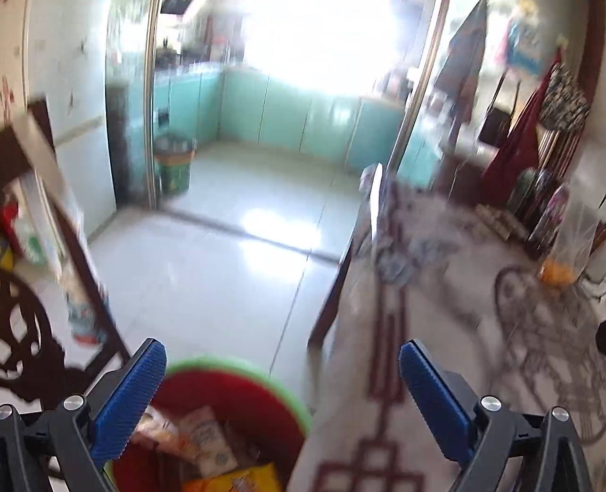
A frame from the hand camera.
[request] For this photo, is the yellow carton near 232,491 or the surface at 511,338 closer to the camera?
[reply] The yellow carton near 232,491.
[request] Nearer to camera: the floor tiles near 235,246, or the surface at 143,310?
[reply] The surface at 143,310.
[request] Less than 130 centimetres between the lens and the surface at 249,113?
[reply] No.
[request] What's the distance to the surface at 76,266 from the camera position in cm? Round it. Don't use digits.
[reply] Thirty-five centimetres.
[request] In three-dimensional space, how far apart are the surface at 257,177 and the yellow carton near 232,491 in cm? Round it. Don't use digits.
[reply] Two hundred ten centimetres.
